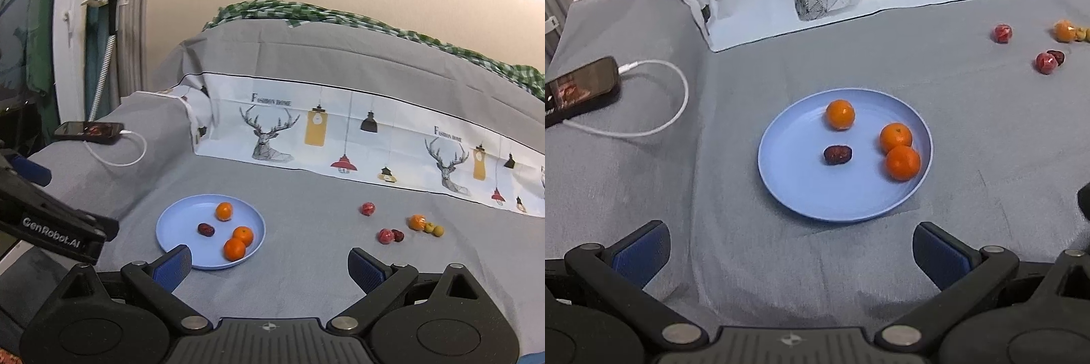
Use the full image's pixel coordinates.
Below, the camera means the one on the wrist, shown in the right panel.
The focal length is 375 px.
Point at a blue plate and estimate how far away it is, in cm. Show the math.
Location: (800, 186)
Edge pixels: (757, 155), (933, 155)
Size in pixels = 933 − 757 = 176 px
Actual size ≈ 20.1 cm
Depth = focal length × actual size ÷ size in pixels = 375 × 20.1 ÷ 176 = 42.8 cm
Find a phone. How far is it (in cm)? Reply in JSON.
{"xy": [554, 100], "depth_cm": 33.9}
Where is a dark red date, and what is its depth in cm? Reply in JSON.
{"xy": [837, 154], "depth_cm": 42.3}
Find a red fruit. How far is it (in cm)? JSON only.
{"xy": [1002, 33], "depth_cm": 52.4}
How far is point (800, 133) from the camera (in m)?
0.473
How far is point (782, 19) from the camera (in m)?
0.694
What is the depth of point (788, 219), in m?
0.399
